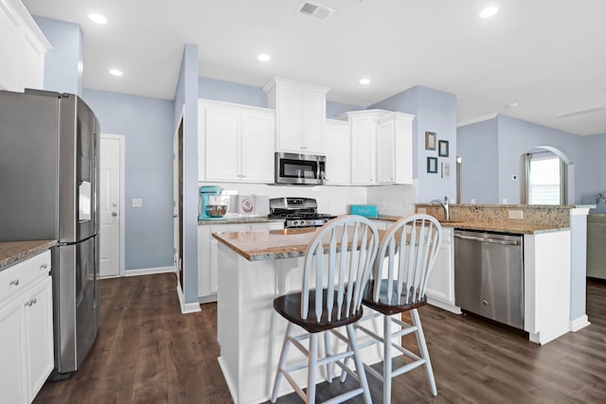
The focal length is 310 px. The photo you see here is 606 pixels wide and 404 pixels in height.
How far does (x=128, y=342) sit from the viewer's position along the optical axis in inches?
94.7

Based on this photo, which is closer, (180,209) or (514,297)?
(514,297)

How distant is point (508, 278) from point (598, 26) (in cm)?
244

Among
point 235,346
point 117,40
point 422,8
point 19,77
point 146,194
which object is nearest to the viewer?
point 235,346

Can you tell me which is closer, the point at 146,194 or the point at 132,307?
the point at 132,307

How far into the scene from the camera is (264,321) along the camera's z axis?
1707mm

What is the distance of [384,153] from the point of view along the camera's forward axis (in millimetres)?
4328

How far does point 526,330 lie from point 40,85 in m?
4.36

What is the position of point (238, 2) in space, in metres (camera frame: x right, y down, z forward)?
(-0.53, -1.62, 2.48)

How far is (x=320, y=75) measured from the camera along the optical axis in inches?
155

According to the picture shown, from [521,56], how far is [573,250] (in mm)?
2135

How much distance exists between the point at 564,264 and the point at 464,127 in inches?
164

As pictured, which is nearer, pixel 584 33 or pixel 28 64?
pixel 28 64

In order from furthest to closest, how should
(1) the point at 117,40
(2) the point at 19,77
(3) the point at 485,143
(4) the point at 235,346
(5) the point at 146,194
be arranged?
(3) the point at 485,143
(5) the point at 146,194
(1) the point at 117,40
(2) the point at 19,77
(4) the point at 235,346

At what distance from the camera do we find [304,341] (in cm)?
185

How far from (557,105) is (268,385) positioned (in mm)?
6084

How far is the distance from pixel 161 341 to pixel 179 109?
2680 millimetres

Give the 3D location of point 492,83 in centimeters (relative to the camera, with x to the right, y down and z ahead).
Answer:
(257, -160, 415)

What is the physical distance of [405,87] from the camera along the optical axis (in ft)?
14.2

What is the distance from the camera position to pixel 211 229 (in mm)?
3273

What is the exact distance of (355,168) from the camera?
14.9ft

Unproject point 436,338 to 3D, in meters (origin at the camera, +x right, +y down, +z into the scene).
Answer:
(1.09, 1.11, 2.49)

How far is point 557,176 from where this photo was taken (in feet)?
22.3
